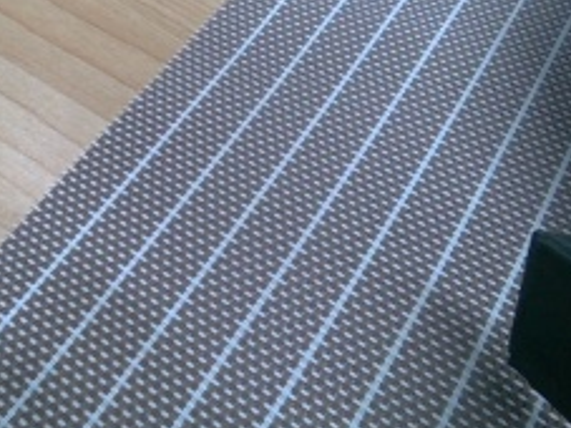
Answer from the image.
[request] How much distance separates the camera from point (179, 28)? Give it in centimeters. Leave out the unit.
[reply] 13.7
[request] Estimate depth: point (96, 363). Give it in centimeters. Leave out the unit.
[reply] 9.7
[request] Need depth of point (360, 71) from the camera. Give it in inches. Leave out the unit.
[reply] 5.4
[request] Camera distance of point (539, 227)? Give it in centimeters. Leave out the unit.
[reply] 12.4
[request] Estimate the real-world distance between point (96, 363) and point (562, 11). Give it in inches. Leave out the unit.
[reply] 5.7
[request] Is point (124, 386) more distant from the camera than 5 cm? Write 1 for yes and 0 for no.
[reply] 1
